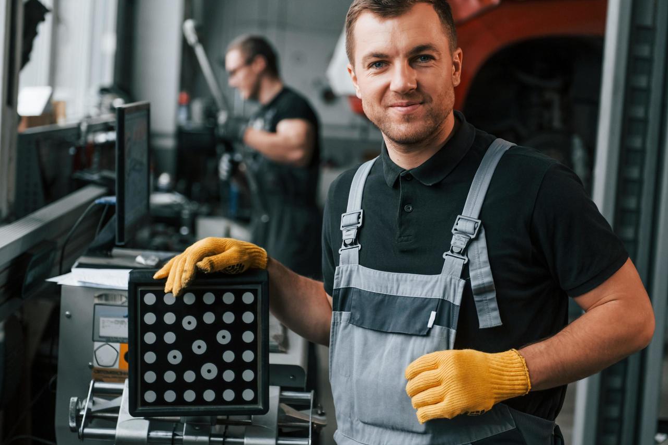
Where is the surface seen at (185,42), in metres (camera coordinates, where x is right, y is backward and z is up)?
(-1.33, -6.93, 1.62)

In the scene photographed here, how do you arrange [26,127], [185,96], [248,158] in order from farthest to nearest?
[185,96], [248,158], [26,127]

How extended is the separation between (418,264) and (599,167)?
1.57 meters

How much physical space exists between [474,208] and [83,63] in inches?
168

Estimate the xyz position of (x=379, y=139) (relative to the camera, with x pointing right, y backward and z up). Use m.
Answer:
(0.48, -8.14, 0.88)

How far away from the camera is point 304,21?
827 centimetres

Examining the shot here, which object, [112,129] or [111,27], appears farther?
[111,27]

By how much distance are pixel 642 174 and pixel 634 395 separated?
794 millimetres

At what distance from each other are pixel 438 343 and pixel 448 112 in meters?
0.45

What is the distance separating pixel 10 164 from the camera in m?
2.65

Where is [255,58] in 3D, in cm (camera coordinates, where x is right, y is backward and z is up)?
(-38, -373, 79)

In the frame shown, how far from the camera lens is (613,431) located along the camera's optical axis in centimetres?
285

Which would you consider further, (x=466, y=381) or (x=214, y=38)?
(x=214, y=38)

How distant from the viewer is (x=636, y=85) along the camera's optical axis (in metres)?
2.76

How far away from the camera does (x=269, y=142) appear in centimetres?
364

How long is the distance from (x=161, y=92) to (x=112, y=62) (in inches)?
18.3

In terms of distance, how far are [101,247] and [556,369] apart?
1279mm

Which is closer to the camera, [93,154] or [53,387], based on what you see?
[53,387]

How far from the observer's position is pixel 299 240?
370 cm

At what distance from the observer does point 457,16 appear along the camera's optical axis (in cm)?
439

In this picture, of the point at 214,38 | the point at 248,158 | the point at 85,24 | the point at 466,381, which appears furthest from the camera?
the point at 214,38

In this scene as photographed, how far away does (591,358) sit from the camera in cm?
136

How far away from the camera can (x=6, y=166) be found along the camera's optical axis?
8.56ft
